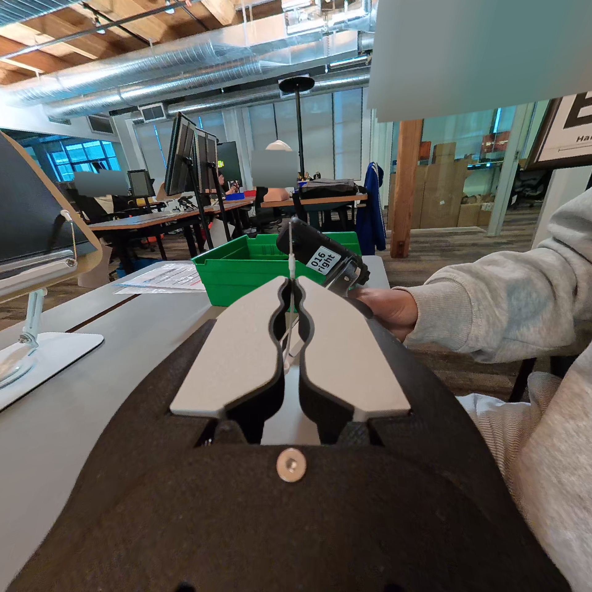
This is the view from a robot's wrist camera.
Is the spot at pixel <558, 481> less than 0.08m from the camera? True or false?
false
Could you check which is nearer to the camera, the spot at pixel <590, 298> or the spot at pixel <43, 274>?
The nearer one is the spot at pixel <590, 298>.
Is the spot at pixel <541, 222> out past 5.4m from the camera? True or false?
false
